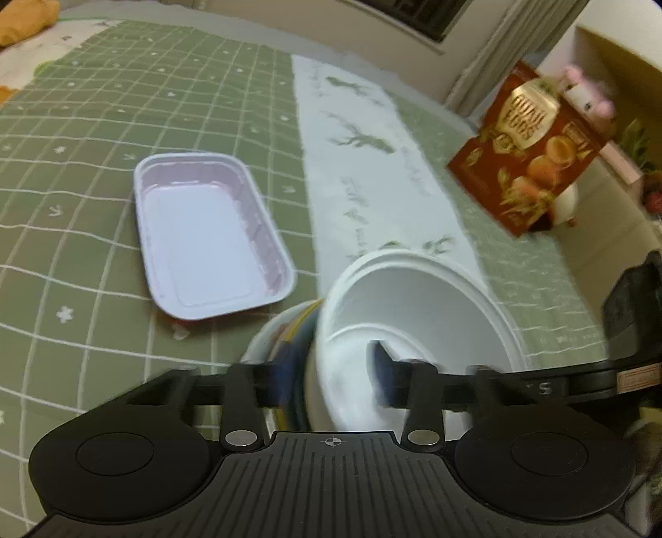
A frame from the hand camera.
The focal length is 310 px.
- camera depth of the lavender tray near (207, 236): 10.5 inches
- the point at (460, 112) depth (from camera): 72.6 inches
- the point at (256, 30) to the lavender tray near (207, 236) straight line: 38.6 inches
